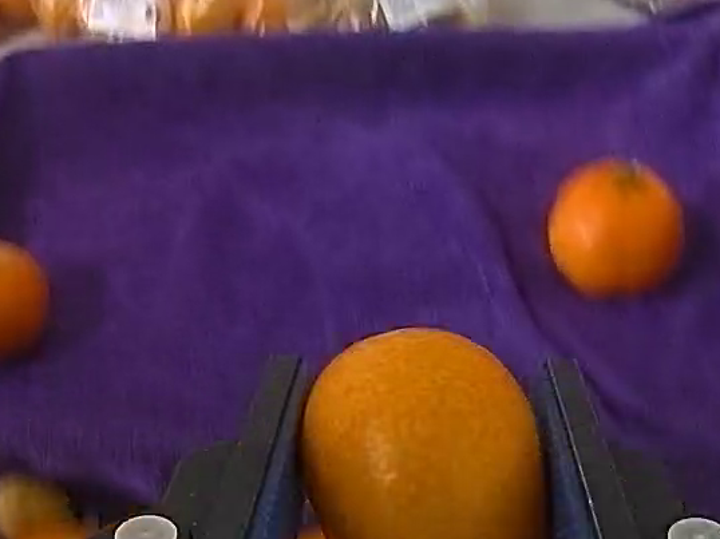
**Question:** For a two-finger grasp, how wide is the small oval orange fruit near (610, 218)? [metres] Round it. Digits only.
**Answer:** 0.04

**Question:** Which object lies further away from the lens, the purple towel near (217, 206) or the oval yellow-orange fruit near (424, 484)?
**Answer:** purple towel

